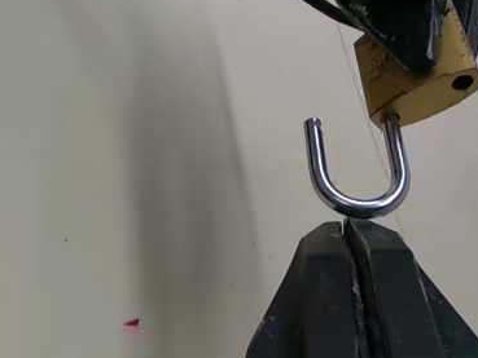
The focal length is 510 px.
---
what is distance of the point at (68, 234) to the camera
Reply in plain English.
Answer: Its depth is about 20.3 centimetres.
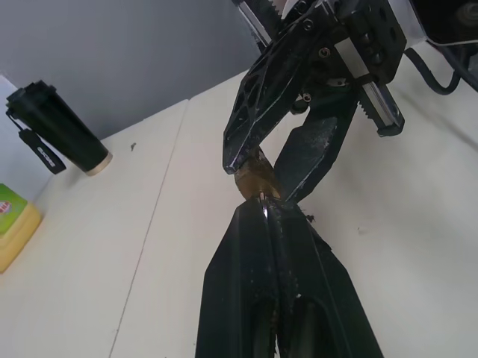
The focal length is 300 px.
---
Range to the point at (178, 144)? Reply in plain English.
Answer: Roughly 48.6 centimetres.
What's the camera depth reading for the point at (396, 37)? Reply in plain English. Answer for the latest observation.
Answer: Around 13.3 centimetres.
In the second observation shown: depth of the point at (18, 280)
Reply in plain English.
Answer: 43.6 centimetres, roughly.
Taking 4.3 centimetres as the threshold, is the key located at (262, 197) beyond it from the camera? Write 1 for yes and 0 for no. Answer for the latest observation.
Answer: 1
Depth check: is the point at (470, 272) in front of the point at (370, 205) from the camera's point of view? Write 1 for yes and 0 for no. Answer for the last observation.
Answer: 1
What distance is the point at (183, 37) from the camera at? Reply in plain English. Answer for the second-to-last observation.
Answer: Around 32.6 centimetres.
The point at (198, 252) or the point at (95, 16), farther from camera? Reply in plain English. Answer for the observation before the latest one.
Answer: The point at (95, 16) sits farther back.
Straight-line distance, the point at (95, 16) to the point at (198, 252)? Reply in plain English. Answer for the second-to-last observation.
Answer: About 14.3 centimetres, straight-line.
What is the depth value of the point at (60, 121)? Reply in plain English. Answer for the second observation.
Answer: The depth is 49.4 centimetres.
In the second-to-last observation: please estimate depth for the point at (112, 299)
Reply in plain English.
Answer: About 19.9 centimetres from the camera.
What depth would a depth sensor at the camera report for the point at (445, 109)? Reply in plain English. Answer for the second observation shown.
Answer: I'd estimate 27.2 centimetres.
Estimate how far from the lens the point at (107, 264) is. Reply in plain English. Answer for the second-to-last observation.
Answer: Depth: 20.7 centimetres.
